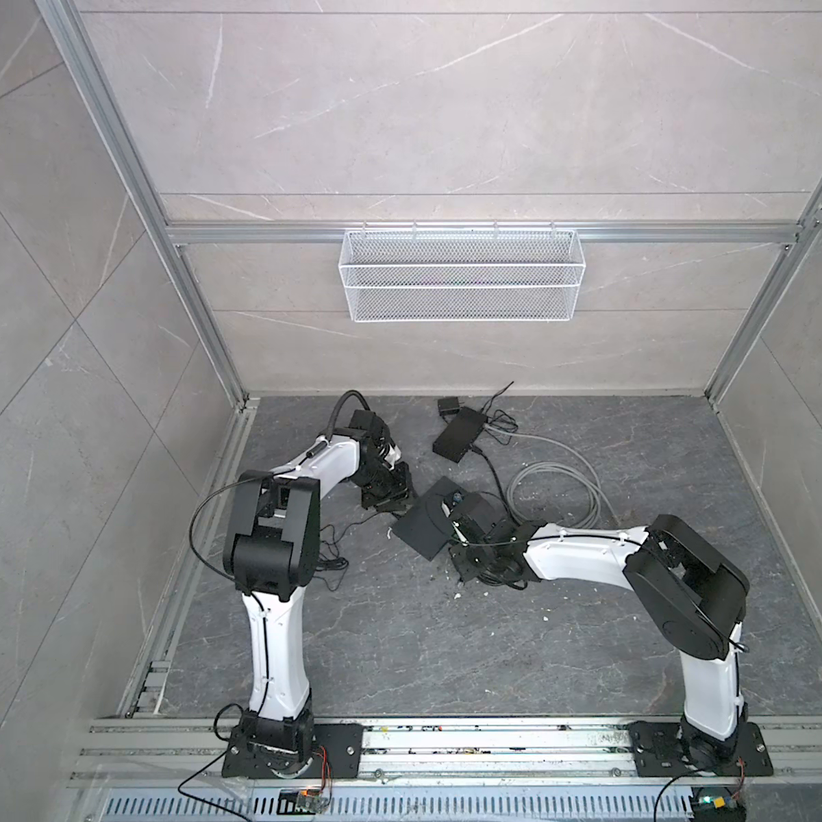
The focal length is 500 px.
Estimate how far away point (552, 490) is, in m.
1.054
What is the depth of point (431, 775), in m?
0.738
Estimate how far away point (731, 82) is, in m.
0.770
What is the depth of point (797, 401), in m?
0.998
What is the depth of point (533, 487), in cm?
106.5
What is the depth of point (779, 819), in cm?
70.0
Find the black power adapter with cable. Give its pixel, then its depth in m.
(448, 406), 1.200 m
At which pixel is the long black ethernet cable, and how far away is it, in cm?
(472, 446), 112.2 cm
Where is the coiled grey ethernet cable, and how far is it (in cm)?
(594, 487), 104.4 cm
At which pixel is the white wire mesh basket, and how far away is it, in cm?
(380, 284), 95.9 cm
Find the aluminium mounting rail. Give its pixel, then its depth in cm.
(112, 751), 75.7 cm
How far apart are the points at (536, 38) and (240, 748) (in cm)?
113.1
